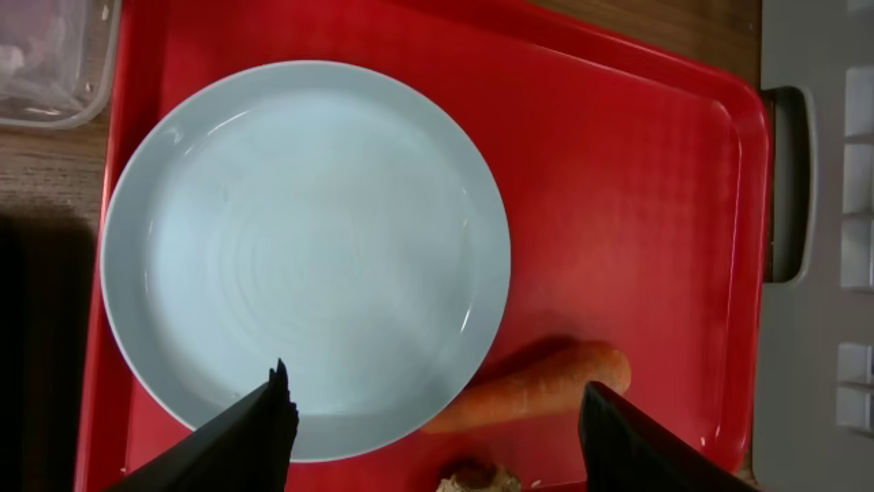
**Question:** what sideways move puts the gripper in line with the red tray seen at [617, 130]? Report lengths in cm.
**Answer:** 11.8 cm right

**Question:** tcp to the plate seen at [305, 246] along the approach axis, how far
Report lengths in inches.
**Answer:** 4.9 in

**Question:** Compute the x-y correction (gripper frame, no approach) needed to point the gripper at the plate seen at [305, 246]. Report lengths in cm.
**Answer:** 6.5 cm left, then 2.4 cm down

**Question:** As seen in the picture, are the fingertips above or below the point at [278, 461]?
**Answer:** above

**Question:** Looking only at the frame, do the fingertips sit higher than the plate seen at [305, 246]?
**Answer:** no

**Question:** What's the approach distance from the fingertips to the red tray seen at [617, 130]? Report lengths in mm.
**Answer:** 224 mm

